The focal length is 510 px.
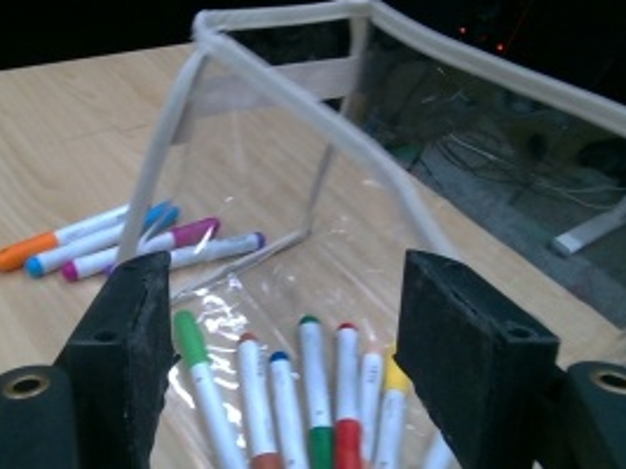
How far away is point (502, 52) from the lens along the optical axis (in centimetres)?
209.6

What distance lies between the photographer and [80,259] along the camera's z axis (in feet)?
1.178

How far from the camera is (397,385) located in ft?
1.182

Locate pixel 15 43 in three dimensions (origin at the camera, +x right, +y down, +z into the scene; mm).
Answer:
(-598, -386, 962)

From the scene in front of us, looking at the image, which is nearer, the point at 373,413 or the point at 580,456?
the point at 580,456

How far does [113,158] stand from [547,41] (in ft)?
6.132

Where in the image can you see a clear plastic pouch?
[287, 17]

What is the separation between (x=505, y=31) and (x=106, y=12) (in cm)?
153.7

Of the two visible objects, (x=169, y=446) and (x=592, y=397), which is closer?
(x=592, y=397)

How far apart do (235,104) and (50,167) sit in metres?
0.219

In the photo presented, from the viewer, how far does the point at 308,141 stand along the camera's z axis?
0.585 meters

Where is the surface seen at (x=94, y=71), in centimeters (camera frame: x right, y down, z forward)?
(-26.1, -19.5, 58.6)

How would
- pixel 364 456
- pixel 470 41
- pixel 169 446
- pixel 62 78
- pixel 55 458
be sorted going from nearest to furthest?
pixel 55 458 → pixel 169 446 → pixel 364 456 → pixel 62 78 → pixel 470 41

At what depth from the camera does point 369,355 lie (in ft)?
1.250

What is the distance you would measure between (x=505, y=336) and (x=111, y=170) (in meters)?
0.451

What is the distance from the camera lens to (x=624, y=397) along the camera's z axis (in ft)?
0.220

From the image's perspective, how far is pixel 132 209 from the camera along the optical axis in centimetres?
26.8

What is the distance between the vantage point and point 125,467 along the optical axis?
6.9cm
